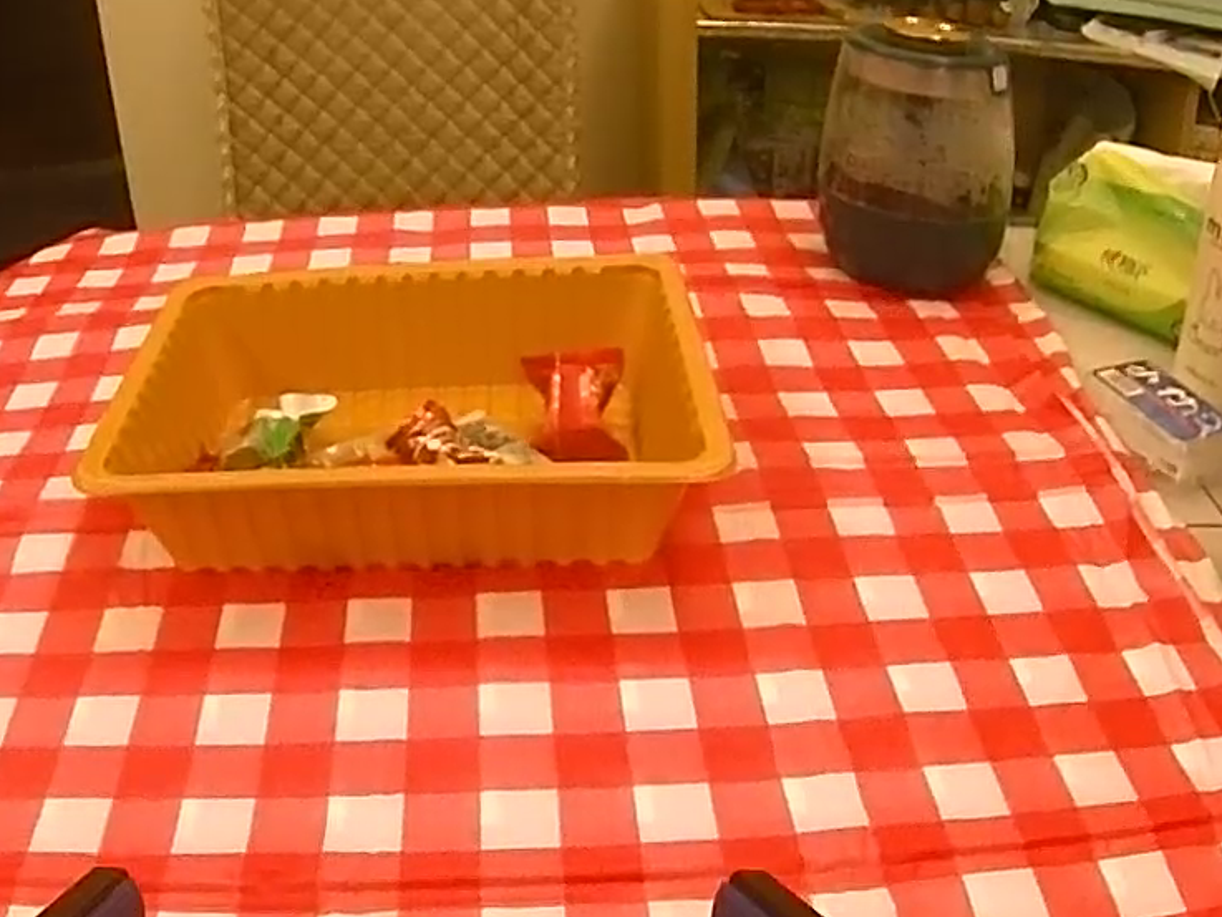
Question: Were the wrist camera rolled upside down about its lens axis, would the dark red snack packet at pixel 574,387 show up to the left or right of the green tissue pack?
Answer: Right.

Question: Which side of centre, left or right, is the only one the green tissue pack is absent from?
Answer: Left.

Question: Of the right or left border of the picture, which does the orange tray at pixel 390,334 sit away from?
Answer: Right.

